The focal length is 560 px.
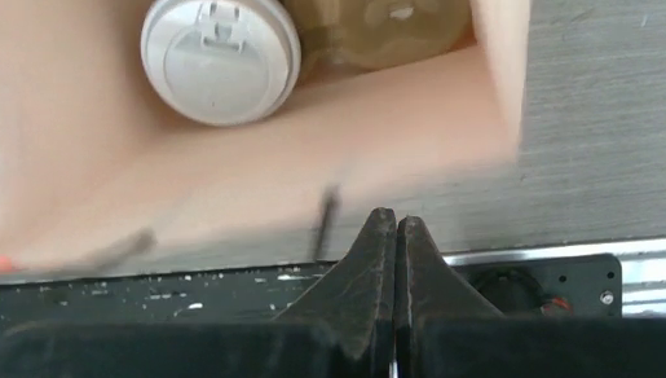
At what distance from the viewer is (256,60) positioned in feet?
0.930

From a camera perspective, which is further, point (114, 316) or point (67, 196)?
point (114, 316)

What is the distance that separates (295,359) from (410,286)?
2.26 inches

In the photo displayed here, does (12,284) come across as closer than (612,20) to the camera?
No

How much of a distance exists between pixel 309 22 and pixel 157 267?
287mm

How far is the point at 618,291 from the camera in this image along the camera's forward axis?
45.7 cm

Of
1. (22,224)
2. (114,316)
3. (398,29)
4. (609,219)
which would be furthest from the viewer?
(114,316)

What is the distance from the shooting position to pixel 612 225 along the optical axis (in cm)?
44.4

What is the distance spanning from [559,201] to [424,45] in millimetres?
184

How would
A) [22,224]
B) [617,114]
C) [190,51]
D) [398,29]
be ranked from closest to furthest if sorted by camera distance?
[22,224] < [190,51] < [398,29] < [617,114]

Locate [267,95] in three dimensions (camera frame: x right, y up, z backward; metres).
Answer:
(-0.032, 0.048, -0.287)

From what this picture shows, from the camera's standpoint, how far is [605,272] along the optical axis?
1.492ft

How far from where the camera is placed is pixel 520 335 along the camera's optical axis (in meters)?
0.033

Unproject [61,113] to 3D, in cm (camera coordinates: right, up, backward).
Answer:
(-11.6, 3.3, -25.8)

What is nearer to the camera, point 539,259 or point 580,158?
point 580,158

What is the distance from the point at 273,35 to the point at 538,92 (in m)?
0.233

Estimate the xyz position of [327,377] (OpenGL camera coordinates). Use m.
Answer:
(0.000, -0.013, -0.041)

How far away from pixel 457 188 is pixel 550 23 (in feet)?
0.491

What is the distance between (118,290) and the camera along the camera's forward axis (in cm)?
55.3

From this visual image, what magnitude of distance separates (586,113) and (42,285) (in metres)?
0.512

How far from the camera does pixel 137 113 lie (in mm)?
298

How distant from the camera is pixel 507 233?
1.521 feet

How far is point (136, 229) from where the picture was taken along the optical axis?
24.4cm
